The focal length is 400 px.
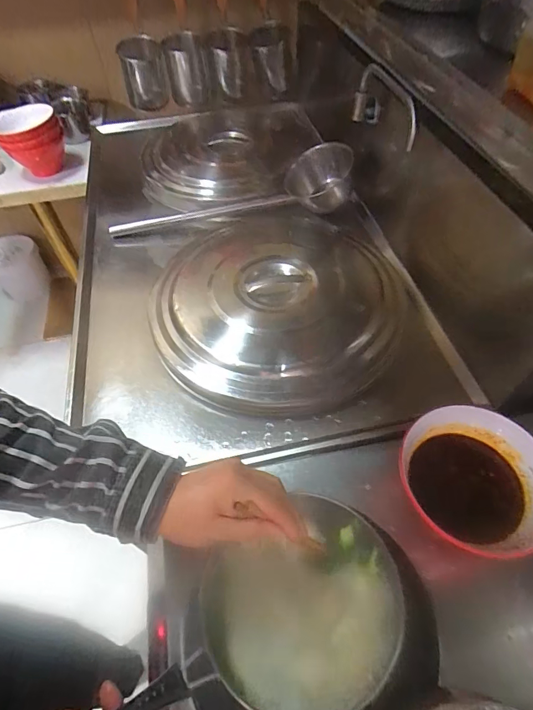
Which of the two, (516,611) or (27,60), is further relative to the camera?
(27,60)

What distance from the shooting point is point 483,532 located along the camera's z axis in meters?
0.495

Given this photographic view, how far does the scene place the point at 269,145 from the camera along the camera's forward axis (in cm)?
109.6

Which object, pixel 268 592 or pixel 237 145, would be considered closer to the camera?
pixel 268 592

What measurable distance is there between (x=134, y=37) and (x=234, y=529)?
1275 mm

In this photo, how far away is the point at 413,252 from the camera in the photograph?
0.874 meters

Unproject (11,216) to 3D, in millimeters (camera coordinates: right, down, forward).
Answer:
(-947, -515, 1488)

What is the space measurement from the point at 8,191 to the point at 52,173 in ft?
0.415

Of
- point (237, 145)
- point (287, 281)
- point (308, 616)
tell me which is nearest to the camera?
point (308, 616)

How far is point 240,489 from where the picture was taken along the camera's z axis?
0.357 meters

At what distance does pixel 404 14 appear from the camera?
0.443 metres

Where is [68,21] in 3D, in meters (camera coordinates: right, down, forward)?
(-0.567, -0.955, 1.147)

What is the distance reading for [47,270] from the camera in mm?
1730

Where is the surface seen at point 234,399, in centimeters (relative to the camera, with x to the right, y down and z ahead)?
(-5.0, 6.9, 62.4)

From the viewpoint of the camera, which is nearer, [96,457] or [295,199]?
[96,457]

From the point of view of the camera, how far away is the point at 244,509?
35.5cm

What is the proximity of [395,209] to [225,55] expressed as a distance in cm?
62.8

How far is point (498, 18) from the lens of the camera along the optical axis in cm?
41.8

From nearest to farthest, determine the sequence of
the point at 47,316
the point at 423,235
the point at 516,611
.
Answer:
the point at 516,611
the point at 423,235
the point at 47,316

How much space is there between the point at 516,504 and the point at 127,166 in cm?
112.8

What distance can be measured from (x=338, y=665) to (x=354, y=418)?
0.321 metres

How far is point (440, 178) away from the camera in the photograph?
77.3cm

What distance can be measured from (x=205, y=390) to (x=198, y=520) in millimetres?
305
